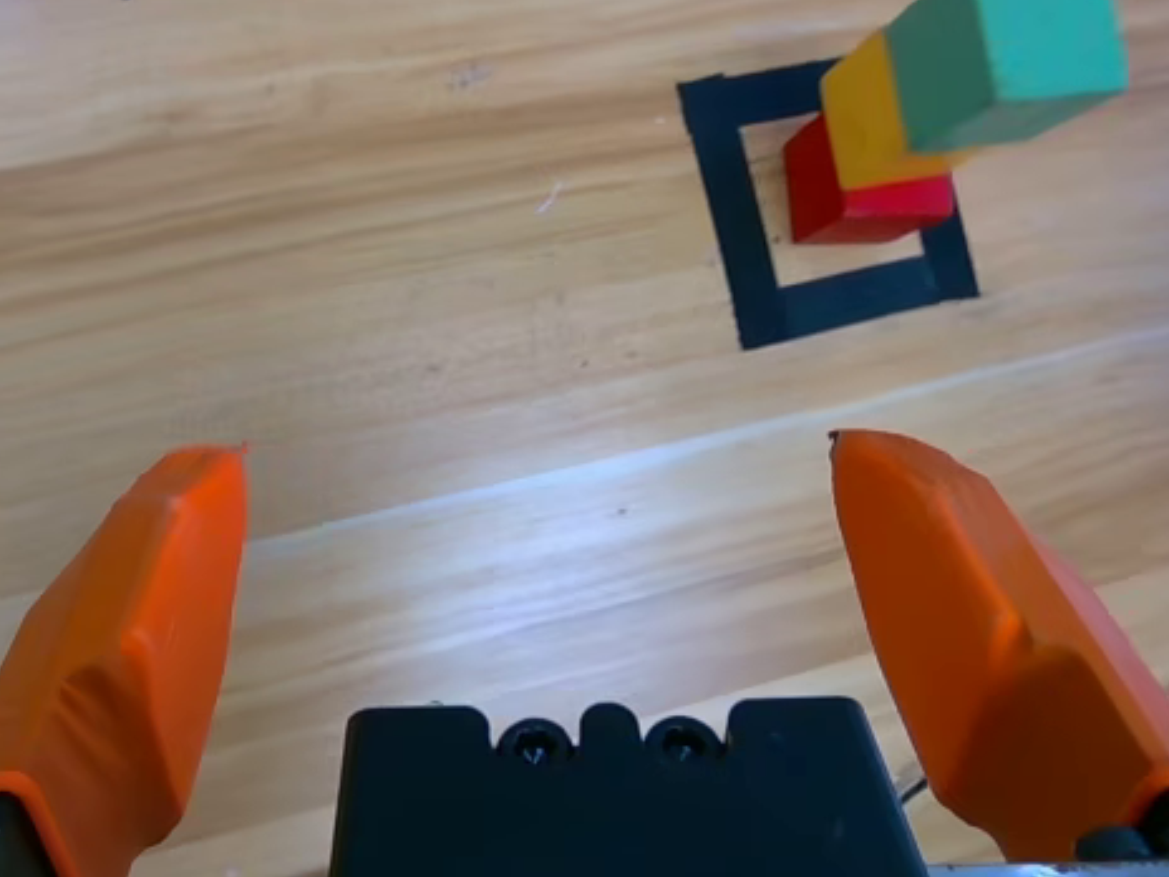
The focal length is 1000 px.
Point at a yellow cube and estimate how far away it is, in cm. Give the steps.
Position in the image: (862, 86)
Edge pixels: (832, 72), (914, 177)
Size in pixels = √((914 - 832)² + (177 - 72)²) = 133 px
Physical size ≈ 4.4 cm
Distance = focal length × physical size / size in pixels = 1000 × 4.4 / 133 = 33.1 cm
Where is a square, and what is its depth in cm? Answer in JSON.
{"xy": [721, 104], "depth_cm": 37.1}
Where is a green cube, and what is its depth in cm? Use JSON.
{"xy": [1006, 49], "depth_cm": 25.7}
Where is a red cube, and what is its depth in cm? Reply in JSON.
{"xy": [827, 212], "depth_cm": 34.2}
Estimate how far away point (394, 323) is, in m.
0.345
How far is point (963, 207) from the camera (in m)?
0.383
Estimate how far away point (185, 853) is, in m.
0.320
